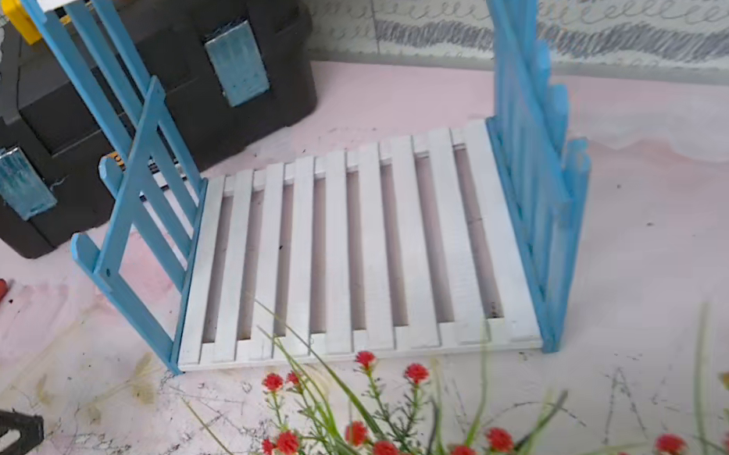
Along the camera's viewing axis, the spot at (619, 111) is 21.0 inches out.
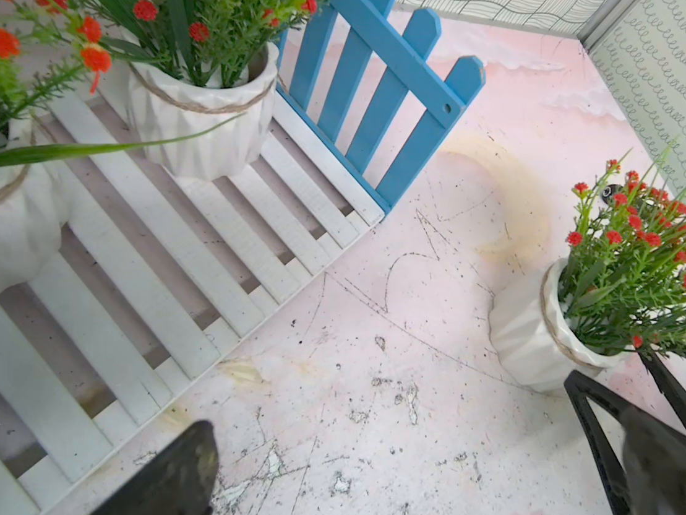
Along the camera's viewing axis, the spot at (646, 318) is 10.5 inches out.
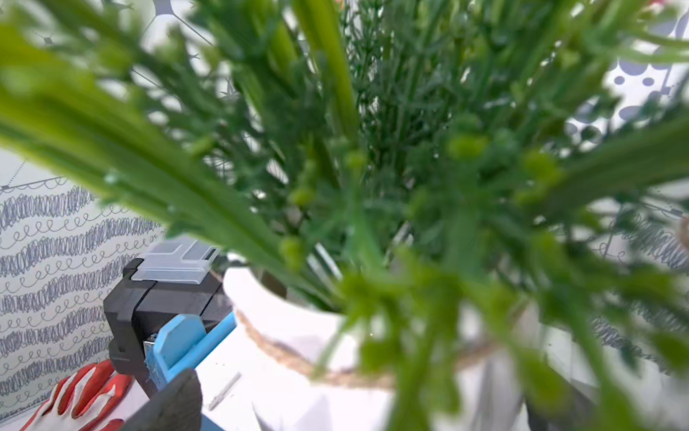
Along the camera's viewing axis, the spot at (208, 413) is 5.6 inches out.
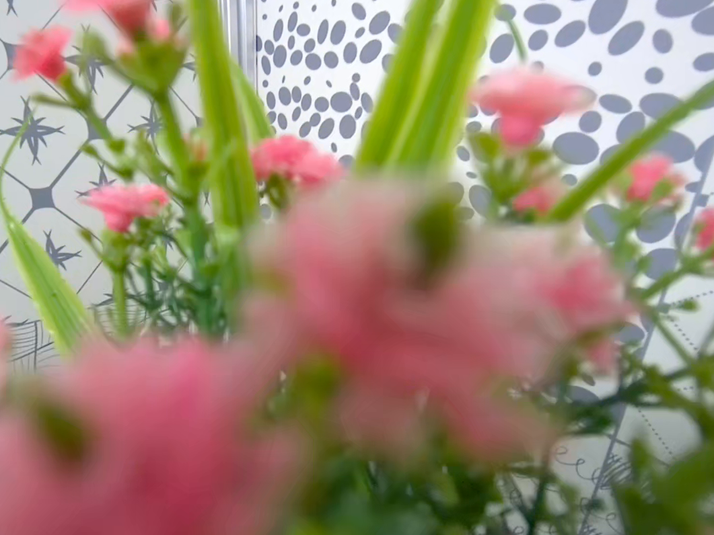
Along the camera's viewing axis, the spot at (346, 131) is 16.4 inches out.
